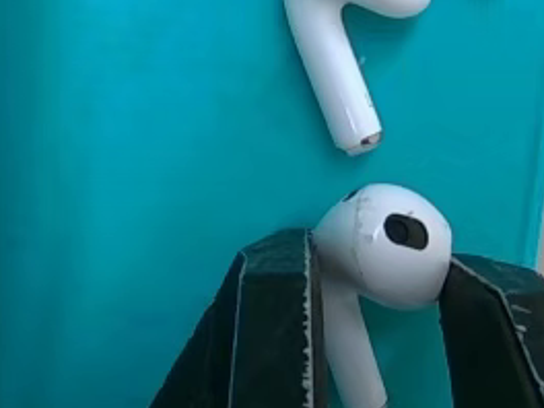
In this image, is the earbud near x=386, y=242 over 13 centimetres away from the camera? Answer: Nope.
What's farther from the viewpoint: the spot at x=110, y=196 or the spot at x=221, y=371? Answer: spot at x=110, y=196
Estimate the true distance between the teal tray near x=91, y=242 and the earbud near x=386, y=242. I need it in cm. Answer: 3.7
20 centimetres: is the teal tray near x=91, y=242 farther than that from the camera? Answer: Nope.
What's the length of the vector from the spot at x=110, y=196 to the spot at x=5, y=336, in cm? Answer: 2.1
